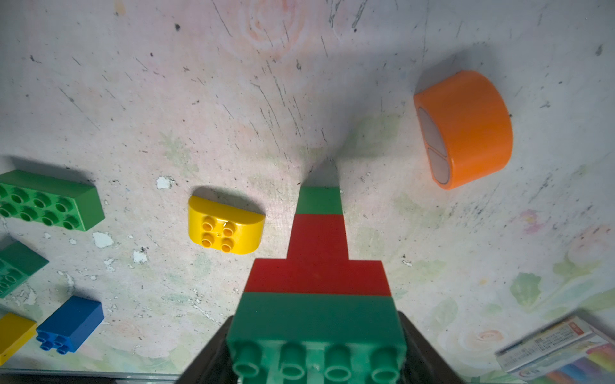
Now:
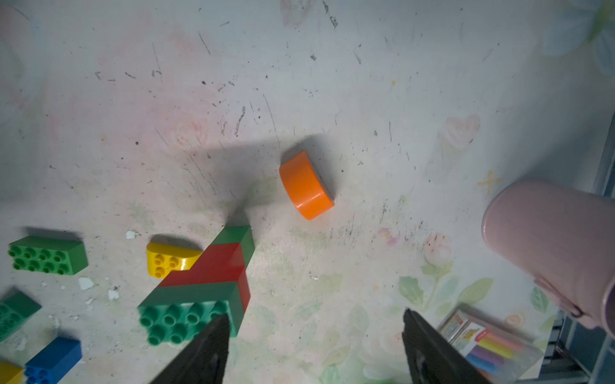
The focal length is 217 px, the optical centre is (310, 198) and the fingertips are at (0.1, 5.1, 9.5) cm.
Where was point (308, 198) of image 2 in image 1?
[478, 153]
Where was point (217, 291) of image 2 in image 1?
[370, 320]
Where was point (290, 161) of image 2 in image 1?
[442, 88]
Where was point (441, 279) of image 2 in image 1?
[572, 281]
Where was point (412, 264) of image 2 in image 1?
[544, 260]
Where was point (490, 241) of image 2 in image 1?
out of view
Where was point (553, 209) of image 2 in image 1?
out of view
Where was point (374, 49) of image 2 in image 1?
out of view
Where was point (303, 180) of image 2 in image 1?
[478, 120]
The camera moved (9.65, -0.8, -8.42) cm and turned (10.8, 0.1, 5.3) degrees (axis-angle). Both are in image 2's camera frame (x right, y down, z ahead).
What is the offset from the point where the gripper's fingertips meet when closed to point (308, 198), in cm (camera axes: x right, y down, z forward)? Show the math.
Match in image 1: (478, 153)
Lens distortion: small
Without the rotation = (478, 153) rotated by (-10.8, -0.1, -5.3) degrees = (470, 180)
Parallax in x = 470 - 308 = 162 px
Pixels from centre = 470 - 310 = 160 px
Depth = (focal length × move right - pixels from centre × move ahead) / parallax = (217 × 9.65 - 160 × (-8.42)) / 162 = (2094.05 - (-1347.2)) / 162 = 3441.25 / 162 = 21.2 cm
Right of the camera = (x - centre x) × depth / focal length = (308 - 310) × 21.2 / 217 = -0.2 cm
Down from the camera = (y - centre y) × depth / focal length = (198 - 198) × 21.2 / 217 = 0.0 cm
From the fingertips = (right, down, depth) - fingertips = (-0.2, 0.0, 21.2) - (0.1, 5.1, 9.5) = (-0.3, -5.1, 11.7) cm
Would closing now pinch that exact spot? no
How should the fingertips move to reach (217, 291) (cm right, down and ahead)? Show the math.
Match in image 1: (370, 320)
Lens distortion: small
Without the rotation = (370, 320) rotated by (-10.8, -0.1, -5.3) degrees = (392, 373)
Parallax in x = 392 - 217 = 175 px
Pixels from centre = 392 - 310 = 82 px
Depth = (focal length × move right - pixels from centre × move ahead) / parallax = (217 × 9.65 - 82 × (-8.42)) / 175 = (2094.05 - (-690.44)) / 175 = 2784.49 / 175 = 15.9 cm
Right of the camera ≈ -6.8 cm
Down from the camera ≈ 6.4 cm
From the fingertips = (right, down, depth) - fingertips = (-6.8, 6.4, 15.9) - (0.1, 5.1, 9.5) = (-6.9, 1.3, 6.4) cm
Would closing now pinch that exact spot? no
